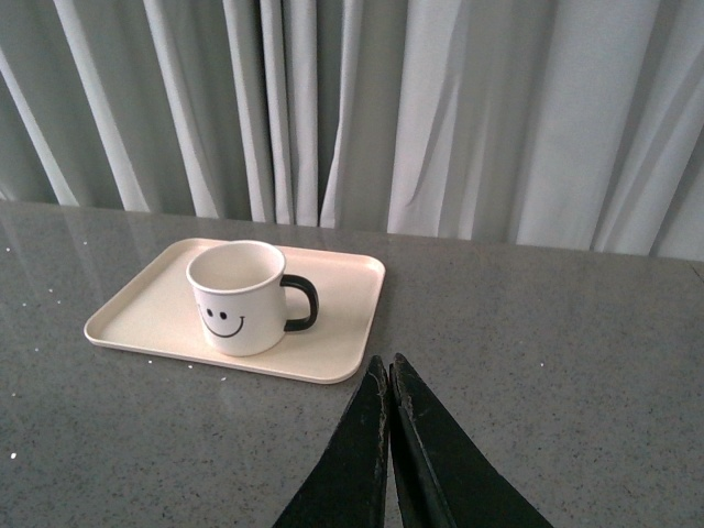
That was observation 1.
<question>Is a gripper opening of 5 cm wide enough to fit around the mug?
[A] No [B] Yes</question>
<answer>[A]</answer>
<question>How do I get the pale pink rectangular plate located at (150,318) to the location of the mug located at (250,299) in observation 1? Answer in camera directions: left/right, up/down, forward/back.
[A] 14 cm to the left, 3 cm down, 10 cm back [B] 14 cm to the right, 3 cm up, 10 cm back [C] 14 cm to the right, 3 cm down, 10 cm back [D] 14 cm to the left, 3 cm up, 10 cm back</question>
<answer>[B]</answer>
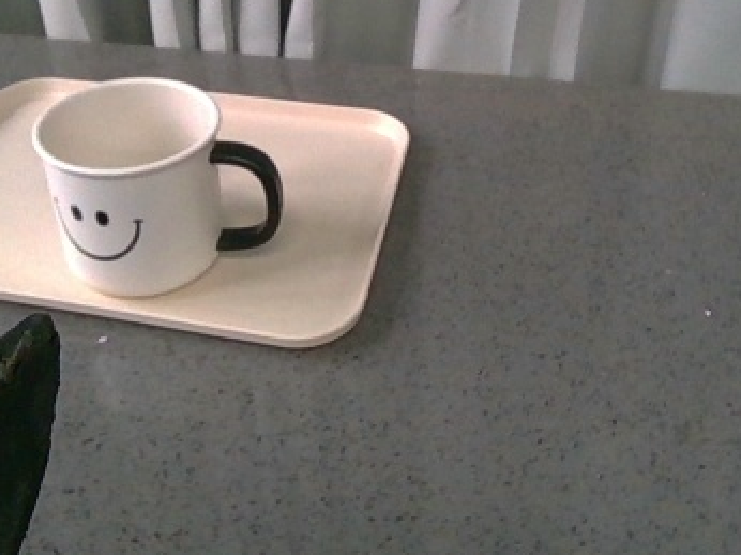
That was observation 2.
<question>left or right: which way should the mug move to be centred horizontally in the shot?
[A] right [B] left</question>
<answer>[A]</answer>
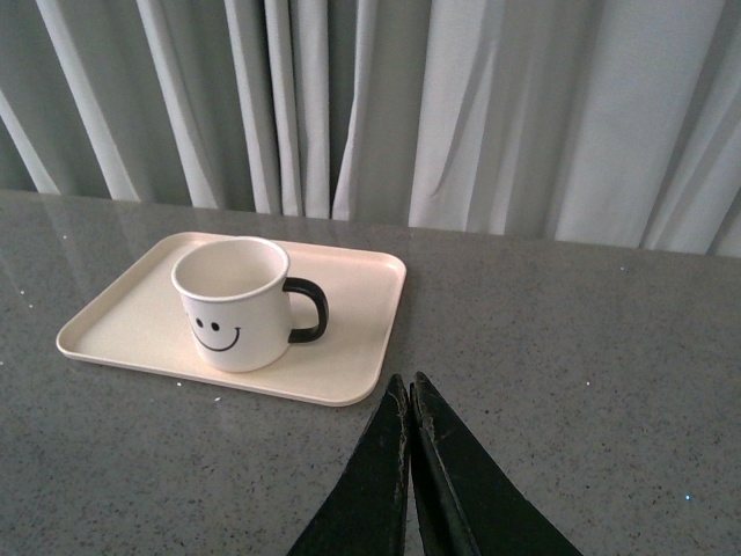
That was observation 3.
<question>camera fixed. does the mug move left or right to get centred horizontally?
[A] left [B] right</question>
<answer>[B]</answer>
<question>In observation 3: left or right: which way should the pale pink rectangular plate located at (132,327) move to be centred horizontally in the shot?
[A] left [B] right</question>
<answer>[B]</answer>
